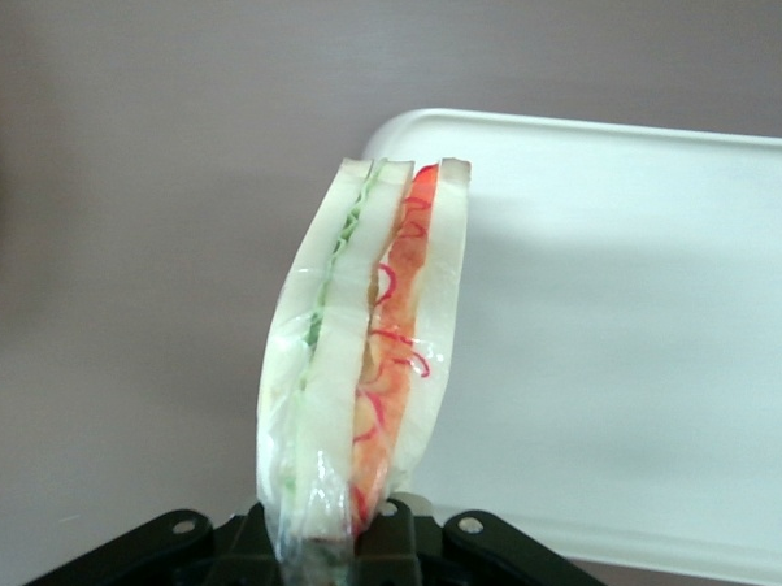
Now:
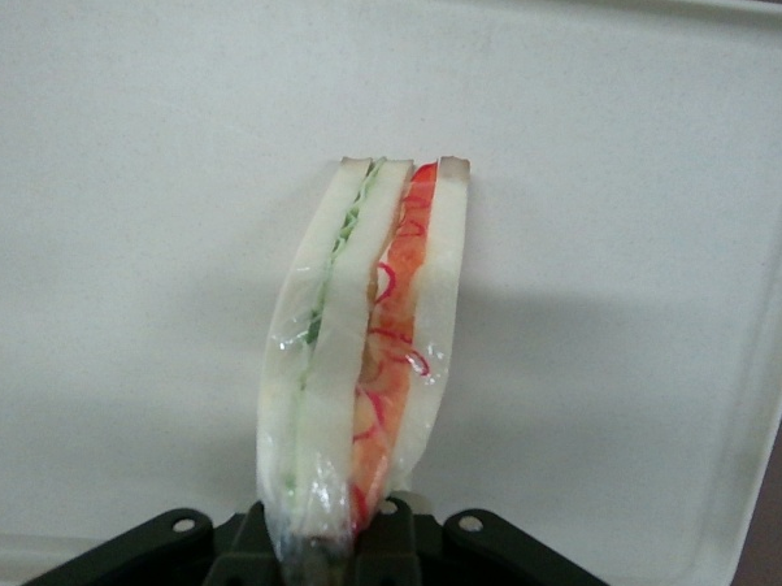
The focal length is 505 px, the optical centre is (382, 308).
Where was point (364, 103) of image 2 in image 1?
[715, 230]
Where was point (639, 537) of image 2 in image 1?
out of view
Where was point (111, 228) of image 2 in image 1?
[519, 310]
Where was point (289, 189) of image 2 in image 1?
[649, 286]
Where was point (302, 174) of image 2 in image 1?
[660, 277]
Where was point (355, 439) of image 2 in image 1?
moved
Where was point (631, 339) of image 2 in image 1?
out of view
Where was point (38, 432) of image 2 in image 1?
[446, 437]
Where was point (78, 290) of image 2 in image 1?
[490, 349]
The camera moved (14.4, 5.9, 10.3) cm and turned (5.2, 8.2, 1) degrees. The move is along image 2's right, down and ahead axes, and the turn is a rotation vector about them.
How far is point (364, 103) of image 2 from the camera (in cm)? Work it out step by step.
In image 1: (715, 230)
Lens distortion: small
Corrected for the turn = (715, 230) rotated by (-5.2, -8.2, -1) degrees = (616, 276)
Disparity in x = 616 - 364 = 252 px
Pixels from centre = 616 - 382 = 234 px
Depth = (focal length * move right - pixels from centre * move ahead) / disparity = (505 * 14.4 - 234 * 10.3) / 252 = (7272 - 2410.2) / 252 = 4861.8 / 252 = 19.3 cm
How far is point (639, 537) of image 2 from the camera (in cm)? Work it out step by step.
In image 1: out of view, so can't triangulate
Depth by eye ~ 23.5 cm
